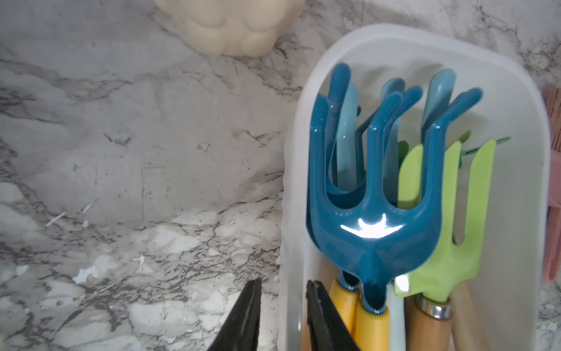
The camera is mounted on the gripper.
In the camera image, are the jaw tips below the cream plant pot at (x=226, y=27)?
Yes.
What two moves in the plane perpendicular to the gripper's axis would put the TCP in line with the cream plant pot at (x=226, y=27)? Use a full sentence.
To aim the arm at the cream plant pot, jog it 0.029 m to the left and 0.107 m up.
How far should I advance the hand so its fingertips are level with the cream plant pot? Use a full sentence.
The axial distance from the jaws to the cream plant pot is 0.059 m.
